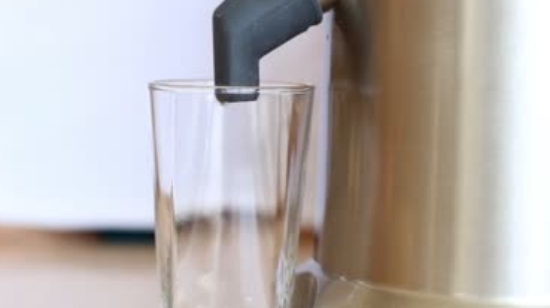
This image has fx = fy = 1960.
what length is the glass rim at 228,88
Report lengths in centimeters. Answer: 7.3
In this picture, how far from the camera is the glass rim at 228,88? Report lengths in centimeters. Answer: 86.2
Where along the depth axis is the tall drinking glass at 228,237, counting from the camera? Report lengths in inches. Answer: 34.9
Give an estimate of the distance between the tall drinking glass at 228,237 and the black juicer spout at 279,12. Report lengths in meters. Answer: 0.104
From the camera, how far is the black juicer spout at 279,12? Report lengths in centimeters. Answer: 86.8
